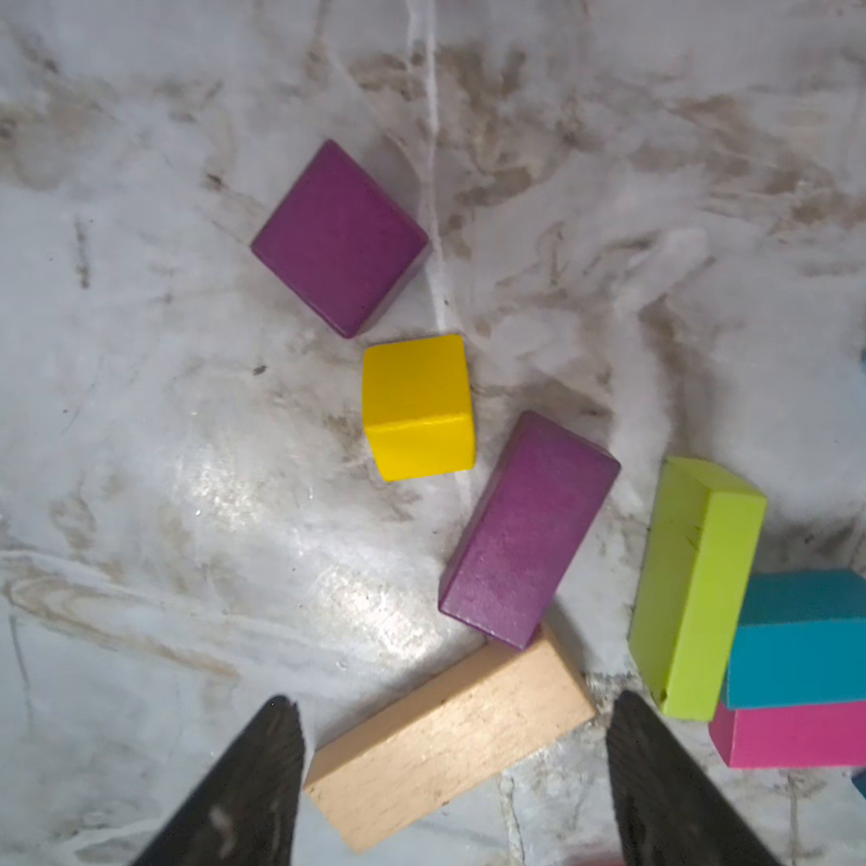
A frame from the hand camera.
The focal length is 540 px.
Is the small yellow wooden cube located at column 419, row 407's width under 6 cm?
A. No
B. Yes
B
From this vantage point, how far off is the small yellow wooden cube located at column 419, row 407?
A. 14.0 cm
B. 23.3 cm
A
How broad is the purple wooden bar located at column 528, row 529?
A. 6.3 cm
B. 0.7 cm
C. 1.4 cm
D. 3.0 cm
D
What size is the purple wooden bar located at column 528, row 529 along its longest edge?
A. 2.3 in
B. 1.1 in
A
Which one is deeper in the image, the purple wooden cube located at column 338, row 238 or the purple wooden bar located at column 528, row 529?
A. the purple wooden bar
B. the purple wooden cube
A
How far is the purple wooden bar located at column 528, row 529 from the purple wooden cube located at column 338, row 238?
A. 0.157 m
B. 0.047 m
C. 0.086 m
C
